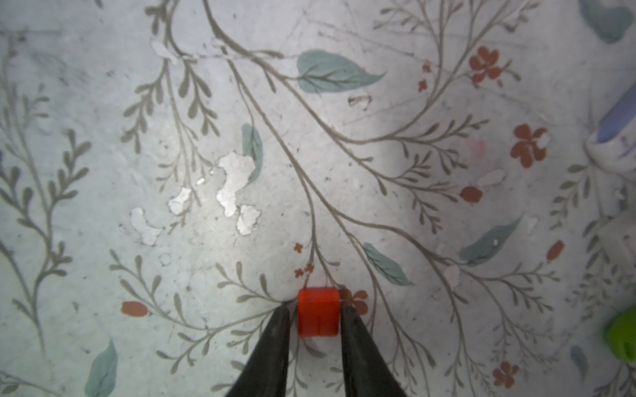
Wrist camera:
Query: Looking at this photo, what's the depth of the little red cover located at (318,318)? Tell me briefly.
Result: About 9.1 centimeters.
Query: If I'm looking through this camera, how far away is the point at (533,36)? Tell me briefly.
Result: Roughly 8.4 centimeters.
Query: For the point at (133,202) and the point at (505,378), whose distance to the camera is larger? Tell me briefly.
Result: The more distant is the point at (505,378).
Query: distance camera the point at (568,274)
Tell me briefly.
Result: Around 10.2 centimeters.
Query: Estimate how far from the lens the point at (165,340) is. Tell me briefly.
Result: Estimated at 9.6 centimeters.
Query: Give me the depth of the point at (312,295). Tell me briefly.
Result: It's 9.1 centimeters away.
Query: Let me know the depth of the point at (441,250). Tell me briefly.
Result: Roughly 9.6 centimeters from the viewpoint.
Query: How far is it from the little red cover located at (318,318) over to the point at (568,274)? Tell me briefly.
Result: I get 11.7 centimeters.
